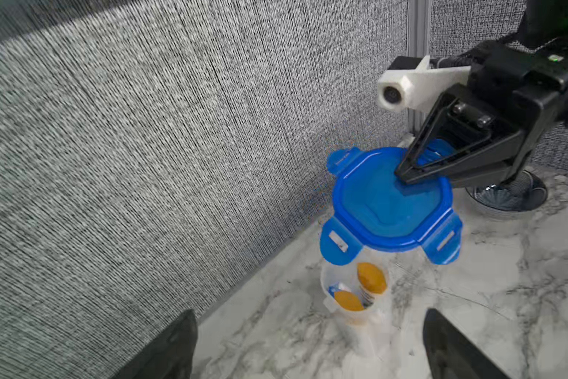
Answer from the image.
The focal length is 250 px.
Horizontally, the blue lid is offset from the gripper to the right.
